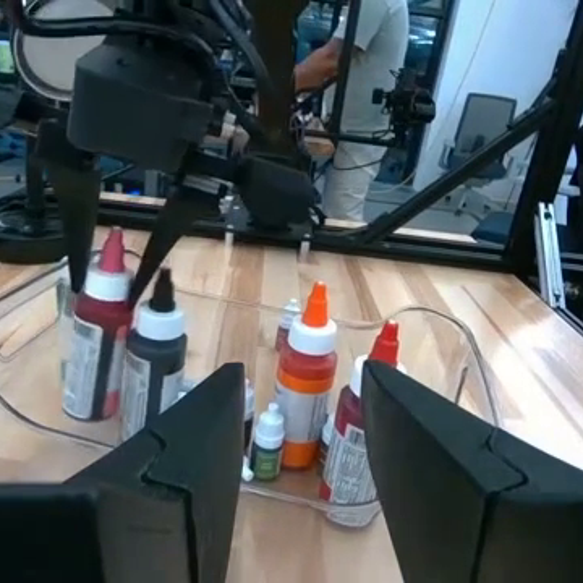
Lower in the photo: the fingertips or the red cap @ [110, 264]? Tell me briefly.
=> The fingertips are lower in the photo.
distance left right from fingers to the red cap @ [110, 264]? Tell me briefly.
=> Looks like 0.095 m left.
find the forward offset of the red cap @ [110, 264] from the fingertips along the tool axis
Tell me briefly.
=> The red cap @ [110, 264] is 0.186 m ahead.
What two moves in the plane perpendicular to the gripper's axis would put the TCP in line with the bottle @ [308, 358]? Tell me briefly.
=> The gripper should go 0.017 m right and 0.083 m down.
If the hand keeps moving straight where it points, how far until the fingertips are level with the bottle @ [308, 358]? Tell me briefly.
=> That'd be 0.179 m.
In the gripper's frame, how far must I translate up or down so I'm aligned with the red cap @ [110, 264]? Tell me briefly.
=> Go 0.028 m down.
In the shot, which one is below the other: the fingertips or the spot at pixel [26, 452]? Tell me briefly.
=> In the shot, the spot at pixel [26, 452] is below the fingertips.
